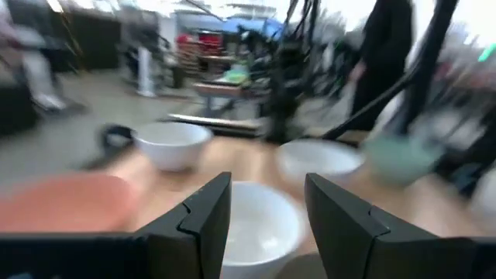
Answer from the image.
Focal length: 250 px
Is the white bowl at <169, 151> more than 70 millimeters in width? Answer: yep
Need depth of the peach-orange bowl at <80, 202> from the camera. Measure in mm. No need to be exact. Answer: Roughly 341 millimeters from the viewpoint.
